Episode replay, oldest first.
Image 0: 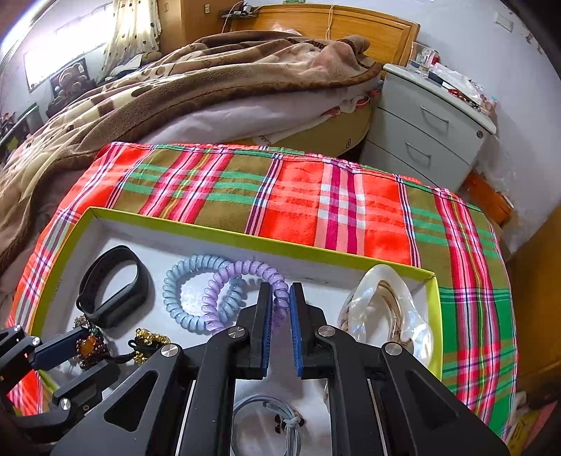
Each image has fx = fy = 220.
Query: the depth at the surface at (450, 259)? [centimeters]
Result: It's about 15.4 cm away.
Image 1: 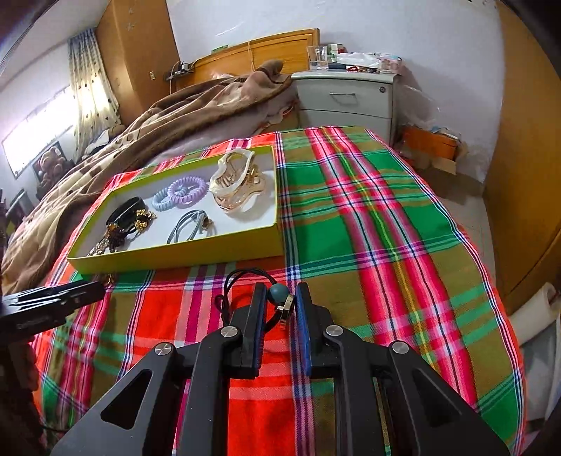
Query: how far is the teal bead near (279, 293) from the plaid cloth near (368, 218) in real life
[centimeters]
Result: 11.5 cm or so.
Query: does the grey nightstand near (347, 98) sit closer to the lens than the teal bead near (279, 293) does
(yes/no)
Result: No.
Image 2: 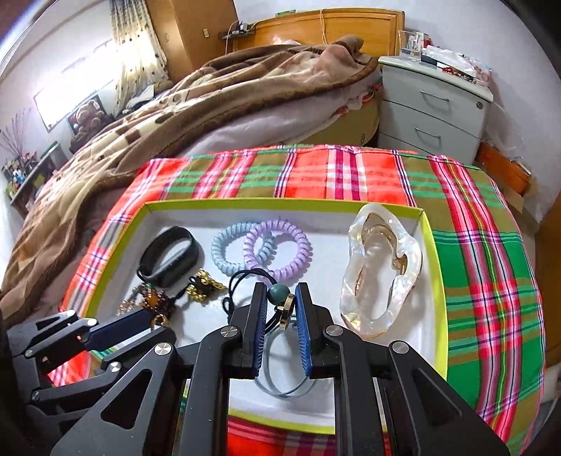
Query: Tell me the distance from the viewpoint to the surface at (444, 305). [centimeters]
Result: It's about 9.5 cm away.
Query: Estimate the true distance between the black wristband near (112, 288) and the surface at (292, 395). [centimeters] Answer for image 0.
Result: Just about 14.8 cm.
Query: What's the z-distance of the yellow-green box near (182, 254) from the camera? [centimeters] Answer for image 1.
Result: The camera is 16.3 cm from the yellow-green box near (182, 254).
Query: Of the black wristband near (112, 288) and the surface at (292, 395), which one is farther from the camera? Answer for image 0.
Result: The black wristband near (112, 288) is the more distant one.
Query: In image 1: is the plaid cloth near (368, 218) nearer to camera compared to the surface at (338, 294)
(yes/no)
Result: No.
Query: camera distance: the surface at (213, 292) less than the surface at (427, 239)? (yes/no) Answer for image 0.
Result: Yes.
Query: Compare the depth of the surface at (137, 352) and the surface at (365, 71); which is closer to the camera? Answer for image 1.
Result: I'd say the surface at (137, 352).
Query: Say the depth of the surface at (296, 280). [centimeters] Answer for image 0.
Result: Around 13.9 cm.
